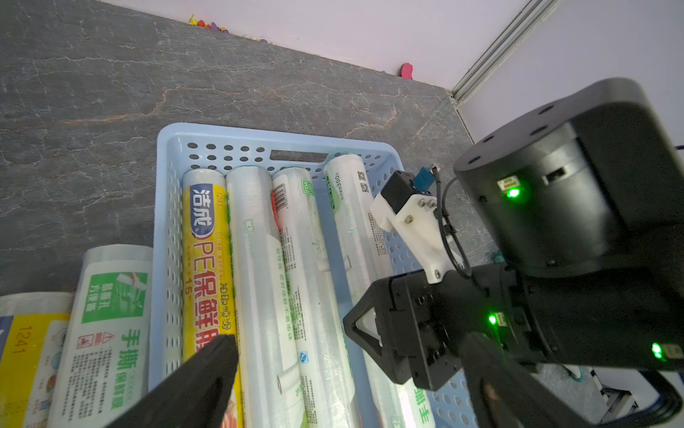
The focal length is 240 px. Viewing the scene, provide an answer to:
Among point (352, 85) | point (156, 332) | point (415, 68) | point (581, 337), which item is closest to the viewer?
point (581, 337)

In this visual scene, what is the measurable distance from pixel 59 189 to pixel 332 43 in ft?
1.543

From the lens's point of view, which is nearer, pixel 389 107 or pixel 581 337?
pixel 581 337

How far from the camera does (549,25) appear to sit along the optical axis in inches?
21.58

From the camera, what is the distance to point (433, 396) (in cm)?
26.9

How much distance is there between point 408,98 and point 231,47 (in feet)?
1.209

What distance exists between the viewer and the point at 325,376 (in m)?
0.210

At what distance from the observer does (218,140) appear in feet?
0.732

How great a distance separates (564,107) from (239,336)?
24.7 cm

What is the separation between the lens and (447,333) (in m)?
0.152

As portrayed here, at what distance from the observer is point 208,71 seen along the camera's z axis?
0.345 m

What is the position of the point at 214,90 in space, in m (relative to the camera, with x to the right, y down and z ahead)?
(-0.181, -0.157, 0.336)

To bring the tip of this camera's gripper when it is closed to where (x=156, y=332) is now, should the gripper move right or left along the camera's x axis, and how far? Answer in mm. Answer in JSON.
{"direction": "left", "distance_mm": 116}

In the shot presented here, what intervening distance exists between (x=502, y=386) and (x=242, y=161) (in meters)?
0.258

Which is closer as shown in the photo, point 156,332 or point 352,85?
point 156,332

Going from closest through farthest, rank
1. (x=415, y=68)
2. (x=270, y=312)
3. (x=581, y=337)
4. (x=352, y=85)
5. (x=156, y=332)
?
1. (x=581, y=337)
2. (x=156, y=332)
3. (x=270, y=312)
4. (x=352, y=85)
5. (x=415, y=68)

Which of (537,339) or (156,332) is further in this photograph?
(156,332)

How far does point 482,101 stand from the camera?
0.664 m

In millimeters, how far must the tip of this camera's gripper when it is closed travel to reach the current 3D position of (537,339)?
96

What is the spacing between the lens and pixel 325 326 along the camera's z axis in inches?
8.87

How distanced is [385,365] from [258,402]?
10.3 centimetres

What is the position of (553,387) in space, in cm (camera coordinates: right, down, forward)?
(33.0, 26.1, 37.6)

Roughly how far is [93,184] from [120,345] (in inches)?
6.23

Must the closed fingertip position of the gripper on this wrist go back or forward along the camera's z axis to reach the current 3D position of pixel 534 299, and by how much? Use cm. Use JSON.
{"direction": "forward", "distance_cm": 1.8}

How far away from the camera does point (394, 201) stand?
7.44 inches

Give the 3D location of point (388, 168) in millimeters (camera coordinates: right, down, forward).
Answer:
(60, -53, 323)

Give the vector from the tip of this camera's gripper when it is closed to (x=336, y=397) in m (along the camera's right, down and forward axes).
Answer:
(-0.006, 0.100, 0.111)
